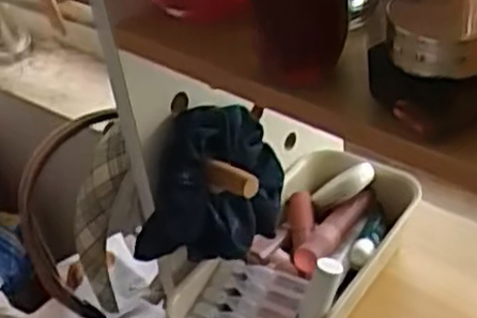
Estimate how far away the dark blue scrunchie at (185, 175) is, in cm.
47.5
